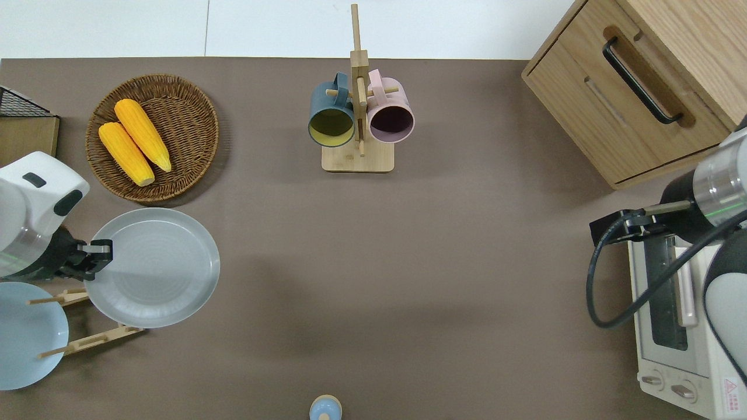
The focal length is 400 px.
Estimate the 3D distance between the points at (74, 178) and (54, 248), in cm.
8.1
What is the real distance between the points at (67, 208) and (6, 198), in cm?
6.3
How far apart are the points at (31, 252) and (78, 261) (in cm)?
10.4
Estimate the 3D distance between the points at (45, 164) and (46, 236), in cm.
7.4
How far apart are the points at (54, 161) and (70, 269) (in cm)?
14.3
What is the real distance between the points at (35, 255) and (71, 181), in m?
0.080
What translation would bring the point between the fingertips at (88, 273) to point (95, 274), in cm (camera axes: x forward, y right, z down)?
-1.1, 1.6, 0.0
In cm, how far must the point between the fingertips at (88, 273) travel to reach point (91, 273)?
2.3
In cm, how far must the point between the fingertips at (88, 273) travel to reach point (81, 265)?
5.2
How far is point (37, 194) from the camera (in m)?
0.395
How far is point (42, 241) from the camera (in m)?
0.400
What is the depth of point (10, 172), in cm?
39.9
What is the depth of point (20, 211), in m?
0.368
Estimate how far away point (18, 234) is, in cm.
36.7
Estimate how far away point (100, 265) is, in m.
0.521
